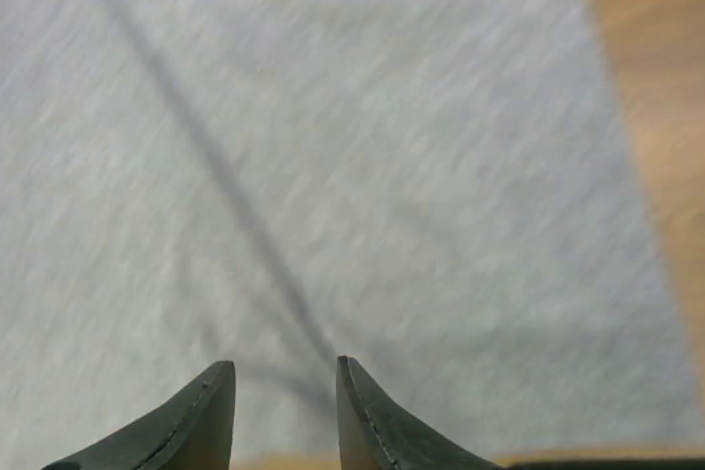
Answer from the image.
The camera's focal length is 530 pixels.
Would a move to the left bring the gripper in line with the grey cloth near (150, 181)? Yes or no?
yes
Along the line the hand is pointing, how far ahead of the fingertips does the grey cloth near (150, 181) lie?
14.5 cm
